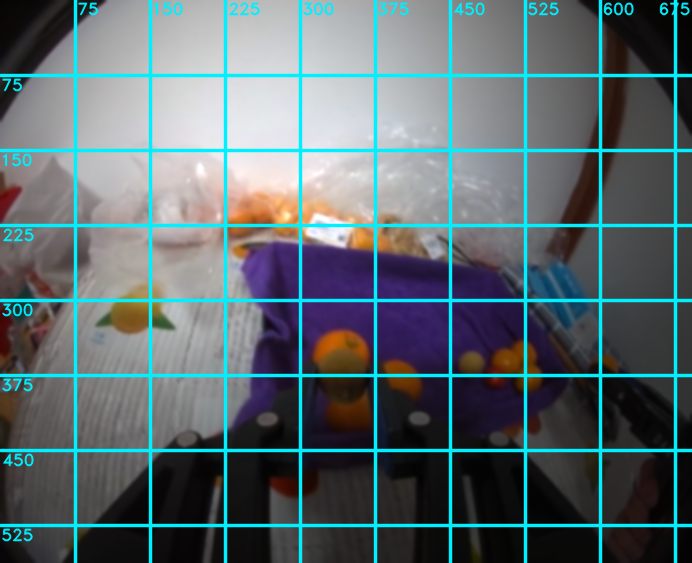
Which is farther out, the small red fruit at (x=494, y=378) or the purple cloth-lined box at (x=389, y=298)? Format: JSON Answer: {"result": "purple cloth-lined box"}
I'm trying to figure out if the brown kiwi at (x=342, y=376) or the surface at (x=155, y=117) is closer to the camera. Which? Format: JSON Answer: {"result": "brown kiwi at (x=342, y=376)"}
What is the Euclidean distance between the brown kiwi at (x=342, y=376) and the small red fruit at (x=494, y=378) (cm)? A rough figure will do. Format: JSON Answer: {"result_cm": 19}
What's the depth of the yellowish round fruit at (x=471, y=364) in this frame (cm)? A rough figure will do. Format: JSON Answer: {"result_cm": 22}
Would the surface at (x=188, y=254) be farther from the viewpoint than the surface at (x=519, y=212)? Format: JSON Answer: {"result": false}
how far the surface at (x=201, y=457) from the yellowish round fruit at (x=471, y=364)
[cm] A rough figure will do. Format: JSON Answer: {"result_cm": 23}
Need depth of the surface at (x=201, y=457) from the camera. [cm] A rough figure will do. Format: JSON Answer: {"result_cm": 6}
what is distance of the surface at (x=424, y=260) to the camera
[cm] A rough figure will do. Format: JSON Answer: {"result_cm": 33}
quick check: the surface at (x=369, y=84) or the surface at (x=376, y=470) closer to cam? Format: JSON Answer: {"result": "surface at (x=376, y=470)"}
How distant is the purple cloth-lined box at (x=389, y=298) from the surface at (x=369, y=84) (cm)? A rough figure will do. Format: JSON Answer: {"result_cm": 33}
